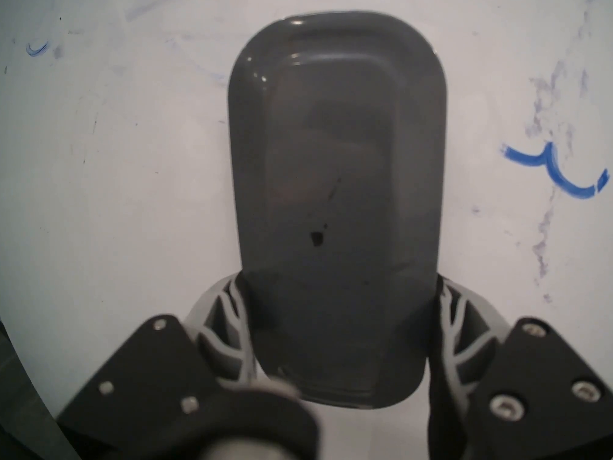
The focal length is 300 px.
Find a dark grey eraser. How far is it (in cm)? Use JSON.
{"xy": [337, 169], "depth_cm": 7.7}
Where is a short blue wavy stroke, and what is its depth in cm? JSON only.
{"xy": [555, 169], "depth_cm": 8.9}
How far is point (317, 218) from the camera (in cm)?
8.2
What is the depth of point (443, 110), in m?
0.073
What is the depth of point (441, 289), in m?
0.097
